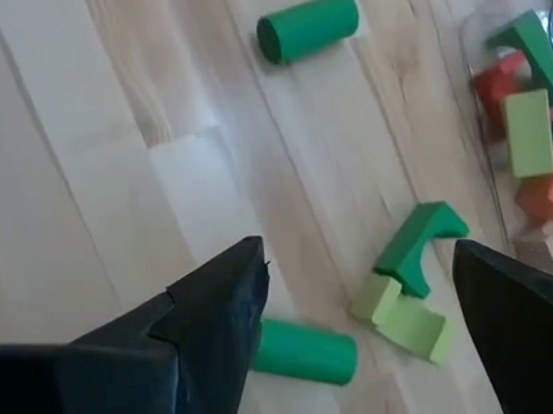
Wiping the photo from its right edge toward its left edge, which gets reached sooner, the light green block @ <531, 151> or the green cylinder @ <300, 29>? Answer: the light green block
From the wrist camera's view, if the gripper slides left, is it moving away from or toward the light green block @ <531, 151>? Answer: away from
